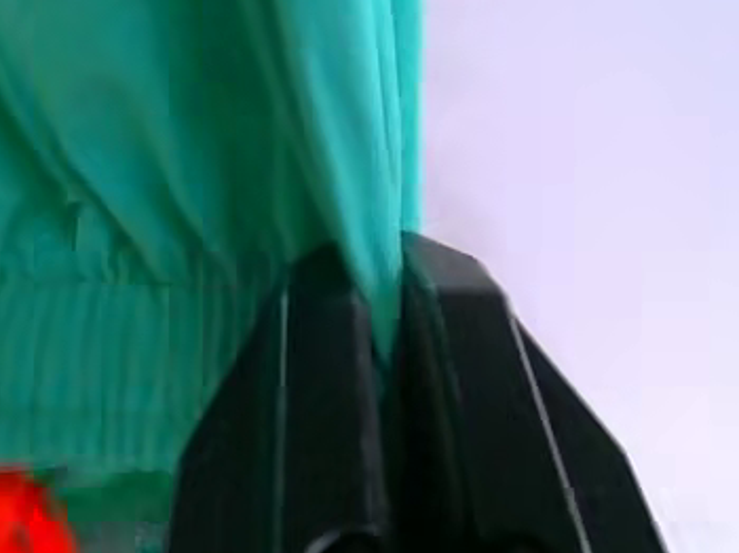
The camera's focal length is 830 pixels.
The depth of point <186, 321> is 9.7 centimetres.
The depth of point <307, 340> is 6.8 centimetres.
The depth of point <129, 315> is 9.7 centimetres.
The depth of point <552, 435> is 6.8 centimetres.
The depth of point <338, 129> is 7.4 centimetres.
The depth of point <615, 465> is 6.8 centimetres.
